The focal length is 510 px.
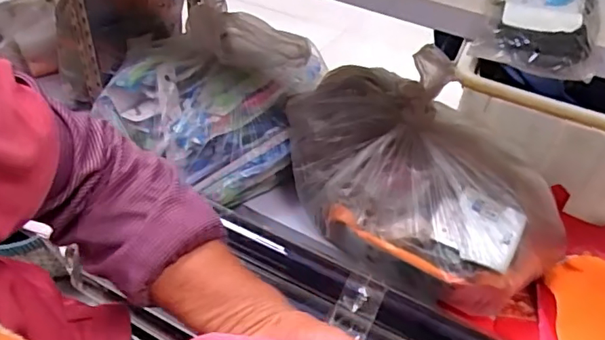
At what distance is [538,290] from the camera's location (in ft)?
2.47

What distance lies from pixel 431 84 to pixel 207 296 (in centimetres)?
52.8

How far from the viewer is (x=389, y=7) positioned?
1.853 ft

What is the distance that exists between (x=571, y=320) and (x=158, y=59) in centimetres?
77.6

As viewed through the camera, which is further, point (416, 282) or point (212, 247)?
point (416, 282)

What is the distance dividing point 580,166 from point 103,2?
3.066 ft

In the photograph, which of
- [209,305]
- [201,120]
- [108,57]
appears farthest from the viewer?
[108,57]

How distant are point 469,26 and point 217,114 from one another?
18.04 inches

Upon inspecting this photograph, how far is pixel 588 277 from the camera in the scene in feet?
2.44

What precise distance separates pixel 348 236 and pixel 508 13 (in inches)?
15.54

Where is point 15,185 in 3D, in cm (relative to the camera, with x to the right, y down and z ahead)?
(-16.0, 0.9, 28.5)

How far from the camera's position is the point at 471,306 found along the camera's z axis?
717 mm

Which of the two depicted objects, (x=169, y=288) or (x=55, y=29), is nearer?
(x=169, y=288)

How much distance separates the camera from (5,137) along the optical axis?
0.884 ft

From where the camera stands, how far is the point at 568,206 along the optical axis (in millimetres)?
926

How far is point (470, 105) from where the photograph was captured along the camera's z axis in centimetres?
87.4

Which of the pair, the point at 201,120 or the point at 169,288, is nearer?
the point at 169,288

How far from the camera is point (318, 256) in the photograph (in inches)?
28.32

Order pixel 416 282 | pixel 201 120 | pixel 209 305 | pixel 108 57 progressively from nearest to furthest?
pixel 209 305 < pixel 416 282 < pixel 201 120 < pixel 108 57

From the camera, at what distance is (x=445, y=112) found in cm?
85.4

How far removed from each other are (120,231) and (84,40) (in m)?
0.65

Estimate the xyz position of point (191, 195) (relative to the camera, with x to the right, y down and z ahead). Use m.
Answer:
(-0.082, 0.019, 0.378)

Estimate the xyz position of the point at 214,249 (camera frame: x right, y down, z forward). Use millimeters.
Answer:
(-63, 57, 365)
